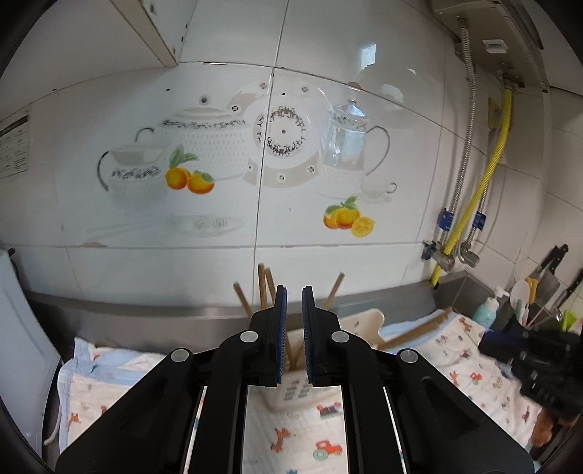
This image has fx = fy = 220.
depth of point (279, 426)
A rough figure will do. 25 centimetres
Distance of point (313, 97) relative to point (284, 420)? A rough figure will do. 47 centimetres
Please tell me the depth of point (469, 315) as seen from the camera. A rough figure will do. 50 centimetres
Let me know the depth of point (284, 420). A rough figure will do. 26 centimetres
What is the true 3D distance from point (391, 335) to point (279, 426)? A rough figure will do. 33 centimetres
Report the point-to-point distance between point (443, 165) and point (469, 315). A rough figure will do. 47 centimetres
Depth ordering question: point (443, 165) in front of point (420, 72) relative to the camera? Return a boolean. false
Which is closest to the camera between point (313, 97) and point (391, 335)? point (313, 97)
